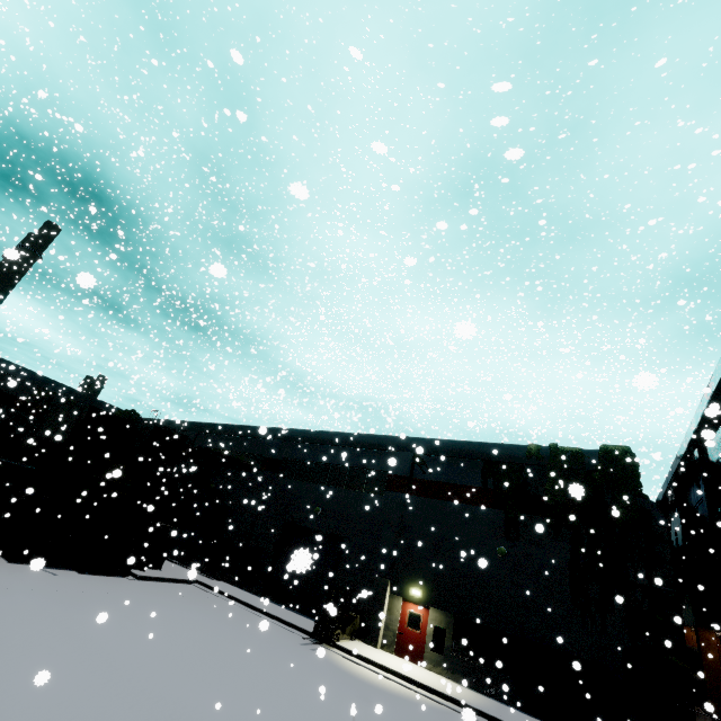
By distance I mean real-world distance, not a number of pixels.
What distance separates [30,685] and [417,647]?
1509 centimetres

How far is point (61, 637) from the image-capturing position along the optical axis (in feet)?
34.9

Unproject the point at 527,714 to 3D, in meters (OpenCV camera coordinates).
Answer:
(6.57, 13.91, 14.15)

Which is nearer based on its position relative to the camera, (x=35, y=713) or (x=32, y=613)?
(x=35, y=713)

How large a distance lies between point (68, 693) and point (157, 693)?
77.3 inches

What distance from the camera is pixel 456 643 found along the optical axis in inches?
654

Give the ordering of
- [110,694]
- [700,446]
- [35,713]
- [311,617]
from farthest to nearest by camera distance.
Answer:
[700,446]
[311,617]
[110,694]
[35,713]

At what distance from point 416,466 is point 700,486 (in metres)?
21.0

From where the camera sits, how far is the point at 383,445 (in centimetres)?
2344

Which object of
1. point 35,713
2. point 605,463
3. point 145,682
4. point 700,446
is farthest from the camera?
point 700,446

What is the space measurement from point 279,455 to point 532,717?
782 inches

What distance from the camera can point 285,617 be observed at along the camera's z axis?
1881cm

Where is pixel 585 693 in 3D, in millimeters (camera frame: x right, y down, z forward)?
(8675, 12849, 13914)

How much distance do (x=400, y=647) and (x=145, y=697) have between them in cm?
1275

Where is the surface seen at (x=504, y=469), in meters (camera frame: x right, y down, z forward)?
(7.68, 5.81, 19.28)

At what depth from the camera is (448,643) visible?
16656 millimetres

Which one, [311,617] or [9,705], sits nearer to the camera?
[9,705]

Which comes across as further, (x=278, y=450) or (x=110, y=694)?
(x=278, y=450)

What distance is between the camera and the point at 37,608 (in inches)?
481

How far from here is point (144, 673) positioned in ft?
32.4

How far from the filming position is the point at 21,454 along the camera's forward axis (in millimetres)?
24734

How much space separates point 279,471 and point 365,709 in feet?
55.7

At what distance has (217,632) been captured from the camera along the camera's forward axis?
48.4 ft
